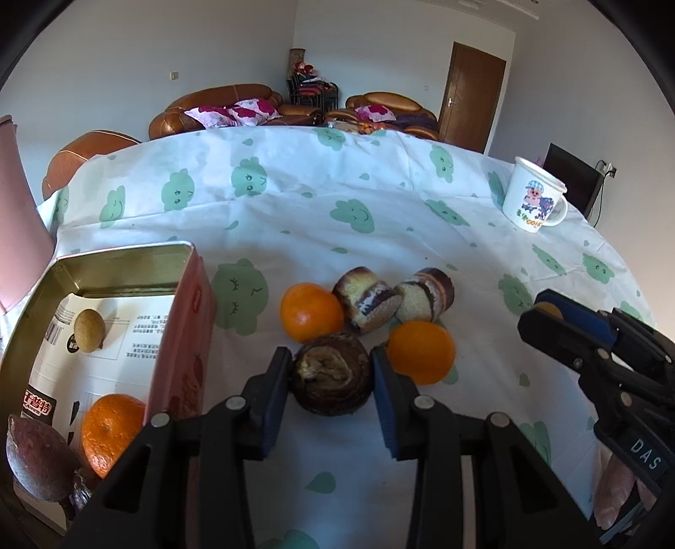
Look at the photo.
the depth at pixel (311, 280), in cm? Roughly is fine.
18 centimetres or so.
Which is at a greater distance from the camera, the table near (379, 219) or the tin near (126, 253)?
That would be the table.
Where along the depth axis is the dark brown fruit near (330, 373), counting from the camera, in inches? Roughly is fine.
About 4 inches.
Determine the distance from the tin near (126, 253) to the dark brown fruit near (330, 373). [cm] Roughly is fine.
Just about 15 centimetres.
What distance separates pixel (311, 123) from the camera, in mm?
About 2797 millimetres.
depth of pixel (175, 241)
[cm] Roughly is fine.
Maybe 13 centimetres.
